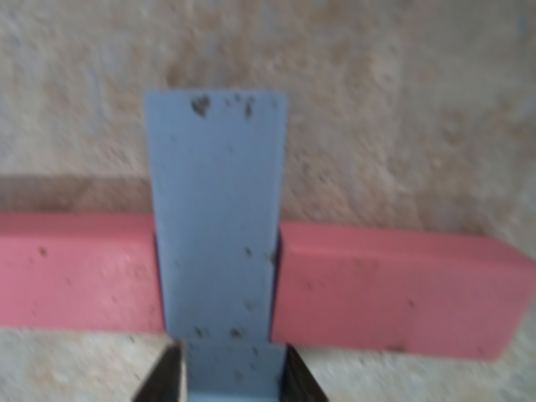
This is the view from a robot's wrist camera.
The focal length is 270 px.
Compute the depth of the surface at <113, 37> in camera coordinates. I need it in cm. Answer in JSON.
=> {"value_cm": 5.9}
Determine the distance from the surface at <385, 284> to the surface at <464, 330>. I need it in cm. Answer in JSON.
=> {"value_cm": 2.6}
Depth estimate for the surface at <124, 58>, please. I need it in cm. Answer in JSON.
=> {"value_cm": 6.0}
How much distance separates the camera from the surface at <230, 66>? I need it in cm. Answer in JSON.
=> {"value_cm": 6.4}
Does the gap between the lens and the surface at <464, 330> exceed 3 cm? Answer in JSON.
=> {"value": true}
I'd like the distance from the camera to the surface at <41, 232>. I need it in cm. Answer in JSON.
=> {"value_cm": 6.1}
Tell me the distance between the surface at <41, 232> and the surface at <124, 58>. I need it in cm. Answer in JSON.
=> {"value_cm": 4.6}
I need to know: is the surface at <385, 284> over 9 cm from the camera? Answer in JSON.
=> {"value": false}
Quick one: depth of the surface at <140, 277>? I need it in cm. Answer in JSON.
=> {"value_cm": 6.5}
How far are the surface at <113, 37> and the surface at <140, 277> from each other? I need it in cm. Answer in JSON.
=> {"value_cm": 5.4}
